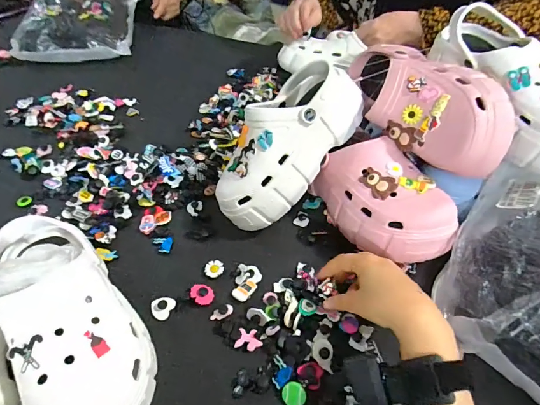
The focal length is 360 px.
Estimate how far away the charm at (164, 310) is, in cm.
42.3
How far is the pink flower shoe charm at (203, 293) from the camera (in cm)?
43.1
